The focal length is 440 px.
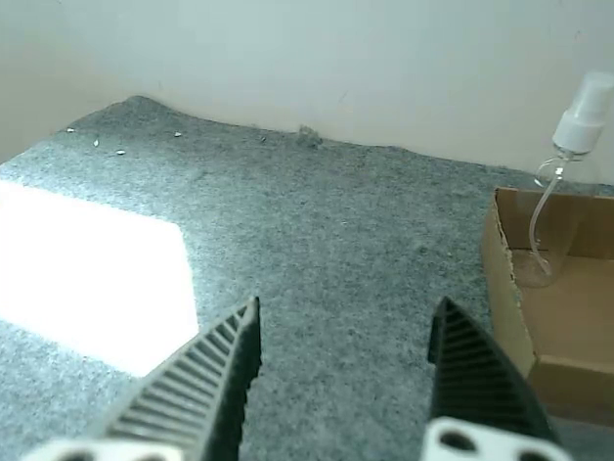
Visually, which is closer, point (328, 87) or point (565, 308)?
point (565, 308)

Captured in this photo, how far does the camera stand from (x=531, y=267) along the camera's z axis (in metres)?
0.39

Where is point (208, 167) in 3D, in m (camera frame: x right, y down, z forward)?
(-0.121, -0.077, 0.544)

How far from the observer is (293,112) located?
2.141 feet

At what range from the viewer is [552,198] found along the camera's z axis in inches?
13.78

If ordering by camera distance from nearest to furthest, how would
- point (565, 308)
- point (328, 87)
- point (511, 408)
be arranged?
point (511, 408) < point (565, 308) < point (328, 87)

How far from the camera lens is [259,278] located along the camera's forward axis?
0.39 m

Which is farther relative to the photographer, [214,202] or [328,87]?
[328,87]

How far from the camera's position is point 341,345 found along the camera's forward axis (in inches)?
13.23

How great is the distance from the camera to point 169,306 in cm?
36.7

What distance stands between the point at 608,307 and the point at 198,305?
345mm

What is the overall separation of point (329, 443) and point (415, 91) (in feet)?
1.47

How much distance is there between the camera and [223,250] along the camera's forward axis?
0.42m

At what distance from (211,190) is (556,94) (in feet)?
1.35

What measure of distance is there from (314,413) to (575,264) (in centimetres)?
28.9

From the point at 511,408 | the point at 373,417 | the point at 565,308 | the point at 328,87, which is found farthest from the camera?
the point at 328,87

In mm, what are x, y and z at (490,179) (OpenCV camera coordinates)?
(217, -60, 525)

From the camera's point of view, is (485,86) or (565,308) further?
(485,86)

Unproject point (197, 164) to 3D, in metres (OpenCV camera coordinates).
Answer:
(-0.137, -0.082, 0.550)

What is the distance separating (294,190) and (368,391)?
0.857 ft

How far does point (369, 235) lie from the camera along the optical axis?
44.4cm

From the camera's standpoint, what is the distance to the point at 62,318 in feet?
1.17

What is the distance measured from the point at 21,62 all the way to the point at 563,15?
81.8 cm
